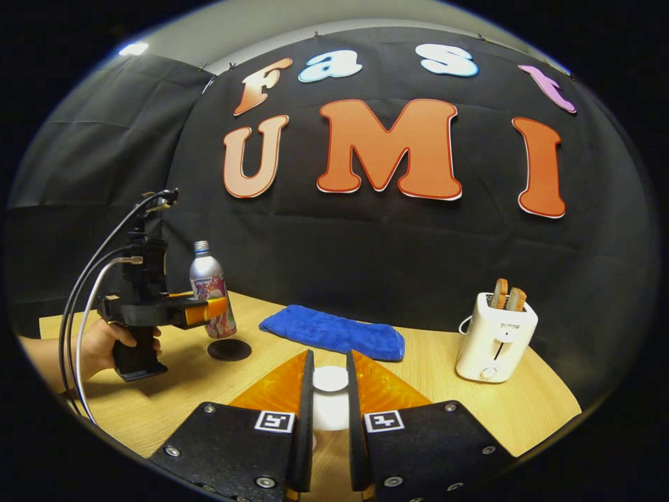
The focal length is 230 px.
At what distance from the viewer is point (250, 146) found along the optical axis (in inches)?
25.79

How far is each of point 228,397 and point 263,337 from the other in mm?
230

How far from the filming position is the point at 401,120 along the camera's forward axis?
443 millimetres

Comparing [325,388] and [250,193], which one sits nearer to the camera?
[325,388]

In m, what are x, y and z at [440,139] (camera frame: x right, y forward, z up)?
(0.249, 0.413, 0.294)

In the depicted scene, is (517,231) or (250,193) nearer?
(517,231)

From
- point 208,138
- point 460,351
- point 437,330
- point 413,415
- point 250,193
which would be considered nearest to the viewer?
point 413,415

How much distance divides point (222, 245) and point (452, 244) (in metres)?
0.740

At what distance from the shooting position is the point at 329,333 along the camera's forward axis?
49.1cm

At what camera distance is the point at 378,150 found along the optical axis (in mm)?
488

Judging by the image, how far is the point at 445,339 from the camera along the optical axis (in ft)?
1.591

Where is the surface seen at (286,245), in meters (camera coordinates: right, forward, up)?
(-0.143, 0.644, 0.020)

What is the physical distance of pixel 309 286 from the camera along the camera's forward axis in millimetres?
635

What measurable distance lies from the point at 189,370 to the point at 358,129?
0.717 meters

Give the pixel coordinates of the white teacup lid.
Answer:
[330, 380]

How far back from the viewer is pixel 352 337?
1.551 ft

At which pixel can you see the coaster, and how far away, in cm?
(229, 349), 38.4 cm

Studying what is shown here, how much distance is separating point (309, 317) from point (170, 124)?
1246mm

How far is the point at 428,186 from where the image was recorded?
1.494ft
